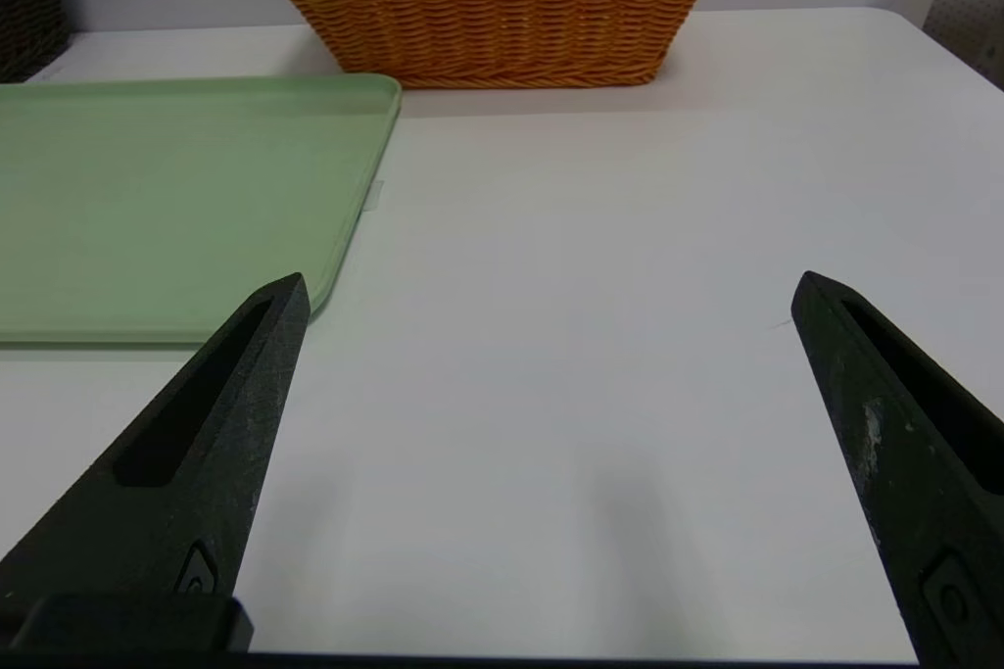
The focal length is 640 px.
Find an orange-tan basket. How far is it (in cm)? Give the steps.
Position in the image: (452, 25)
Edges: (311, 25), (679, 25)
Apparent size = 679 - 311 = 368 px
Physical size ~ 23.9 cm
Depth = focal length * physical size / apparent size = 640 * 23.9 / 368 = 41.6 cm
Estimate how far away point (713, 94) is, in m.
0.43
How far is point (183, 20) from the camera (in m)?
0.59
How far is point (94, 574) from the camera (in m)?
0.06
